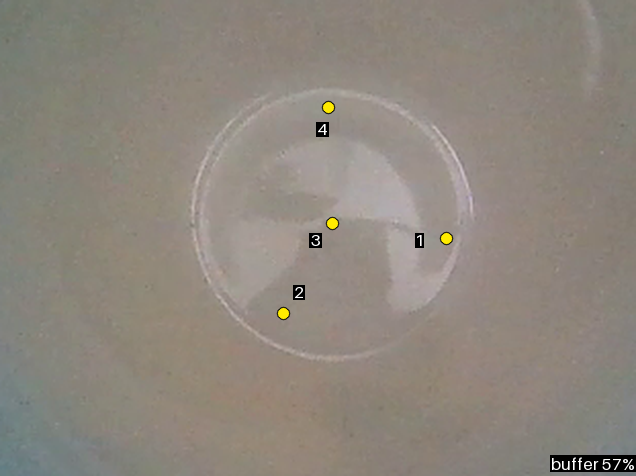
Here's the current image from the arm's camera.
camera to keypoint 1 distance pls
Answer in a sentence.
The distance from the camera to keypoint 1 is 139 millimetres.
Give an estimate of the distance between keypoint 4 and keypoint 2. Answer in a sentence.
Going straight from keypoint 4 to keypoint 2 covers 36 millimetres.
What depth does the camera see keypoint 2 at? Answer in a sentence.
Along the camera's viewing axis, keypoint 2 is 139 millimetres out.
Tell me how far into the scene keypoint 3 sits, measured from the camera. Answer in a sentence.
The camera sees keypoint 3 at a depth of 141 millimetres.
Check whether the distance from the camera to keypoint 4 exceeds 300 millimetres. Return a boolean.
false
